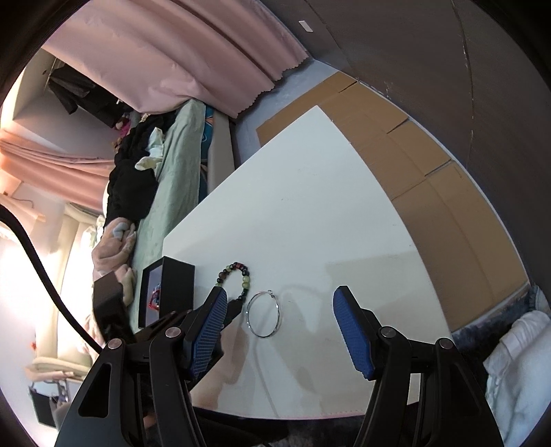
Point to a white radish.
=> White radish not found
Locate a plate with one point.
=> Not visible
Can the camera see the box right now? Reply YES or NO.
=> YES
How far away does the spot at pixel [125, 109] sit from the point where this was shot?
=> 1683 millimetres
